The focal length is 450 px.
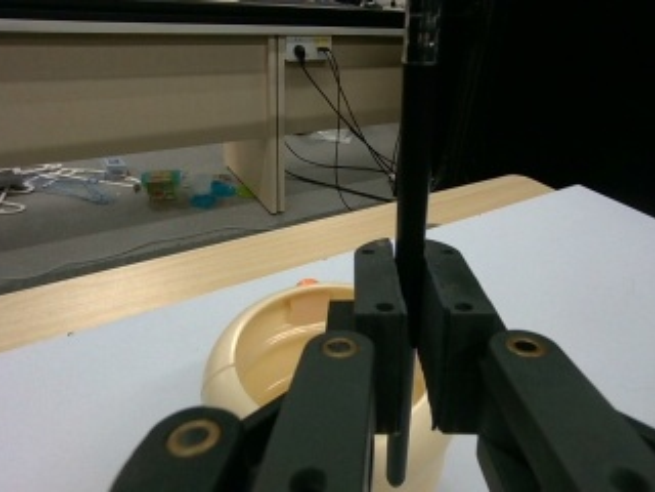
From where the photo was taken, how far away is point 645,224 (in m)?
0.496

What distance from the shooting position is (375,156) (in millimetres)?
2233

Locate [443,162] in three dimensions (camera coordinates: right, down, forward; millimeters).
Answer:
(396, -282, 1483)

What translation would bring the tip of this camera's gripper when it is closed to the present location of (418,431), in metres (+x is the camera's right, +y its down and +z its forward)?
(0.011, 0.056, 0.037)

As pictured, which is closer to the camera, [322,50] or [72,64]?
[72,64]

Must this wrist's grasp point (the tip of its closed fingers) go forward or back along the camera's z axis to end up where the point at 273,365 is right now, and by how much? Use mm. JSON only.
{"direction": "forward", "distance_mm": 105}

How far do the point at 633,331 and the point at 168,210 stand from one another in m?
1.769

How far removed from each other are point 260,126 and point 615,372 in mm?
1517

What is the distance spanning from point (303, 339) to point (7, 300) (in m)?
0.286

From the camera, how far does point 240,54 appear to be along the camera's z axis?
1484mm

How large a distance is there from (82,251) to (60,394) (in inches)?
57.58

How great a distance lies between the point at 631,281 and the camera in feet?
1.297

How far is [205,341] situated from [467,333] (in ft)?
0.876

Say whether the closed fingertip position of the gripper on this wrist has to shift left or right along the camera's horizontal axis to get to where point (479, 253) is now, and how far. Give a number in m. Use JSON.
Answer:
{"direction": "right", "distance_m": 0.131}

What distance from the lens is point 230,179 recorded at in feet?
6.961

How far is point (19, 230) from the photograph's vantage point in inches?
65.76

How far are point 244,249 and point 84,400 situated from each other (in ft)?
0.693

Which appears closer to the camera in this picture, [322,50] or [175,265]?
[175,265]

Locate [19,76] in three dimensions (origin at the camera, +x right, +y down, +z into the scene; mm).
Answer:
(-816, -451, 1258)

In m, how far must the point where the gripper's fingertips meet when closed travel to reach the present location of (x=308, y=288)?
0.106

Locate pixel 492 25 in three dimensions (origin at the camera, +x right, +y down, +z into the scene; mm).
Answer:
(464, -619, 1206)

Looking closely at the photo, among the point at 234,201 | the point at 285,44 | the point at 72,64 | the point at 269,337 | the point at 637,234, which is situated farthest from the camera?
the point at 234,201

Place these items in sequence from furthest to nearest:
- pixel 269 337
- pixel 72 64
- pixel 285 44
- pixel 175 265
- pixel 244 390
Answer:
pixel 285 44 → pixel 72 64 → pixel 175 265 → pixel 269 337 → pixel 244 390

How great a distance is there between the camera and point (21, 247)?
158.2 cm

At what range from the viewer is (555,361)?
6.4cm

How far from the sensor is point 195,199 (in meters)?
1.935

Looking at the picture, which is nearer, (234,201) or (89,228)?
(89,228)
